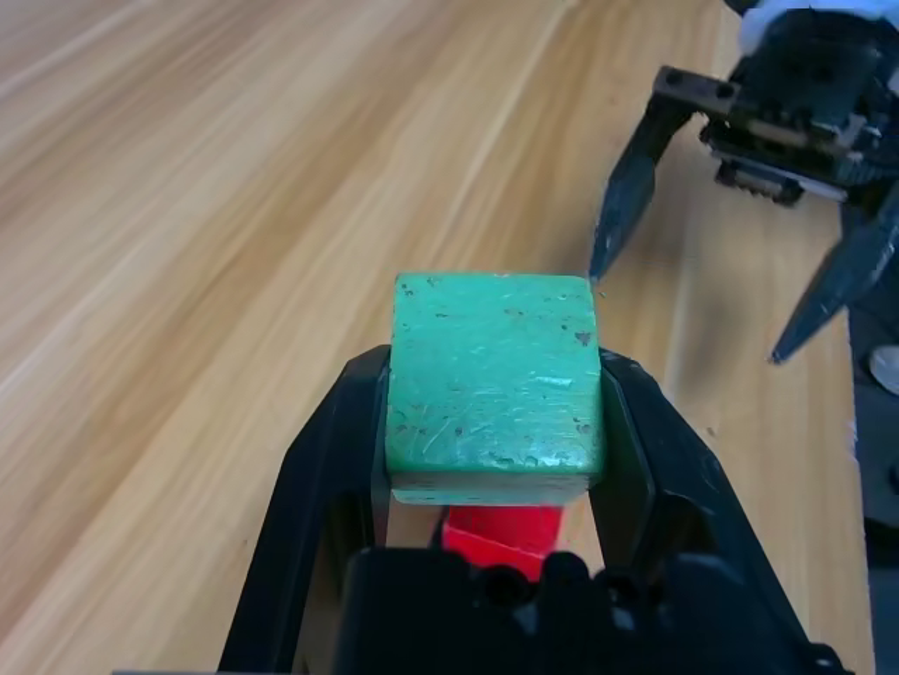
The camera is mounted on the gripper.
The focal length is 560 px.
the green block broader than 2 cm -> yes
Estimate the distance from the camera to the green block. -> around 10.2 cm
